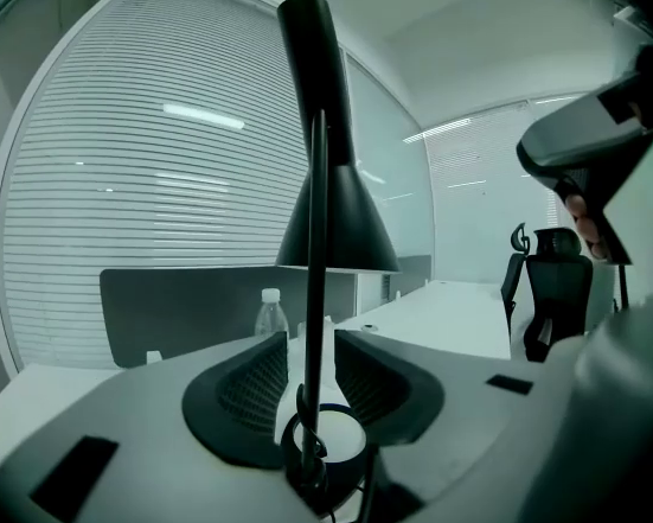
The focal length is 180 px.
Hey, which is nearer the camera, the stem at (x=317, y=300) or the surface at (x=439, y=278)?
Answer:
the stem at (x=317, y=300)
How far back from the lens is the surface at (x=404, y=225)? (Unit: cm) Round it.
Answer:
approximately 110 centimetres
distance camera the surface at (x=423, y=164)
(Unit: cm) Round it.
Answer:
approximately 142 centimetres
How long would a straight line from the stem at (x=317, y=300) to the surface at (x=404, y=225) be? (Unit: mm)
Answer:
approximately 1140 millimetres
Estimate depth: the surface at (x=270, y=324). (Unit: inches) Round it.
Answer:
approximately 11 inches
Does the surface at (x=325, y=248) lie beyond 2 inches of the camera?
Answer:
yes
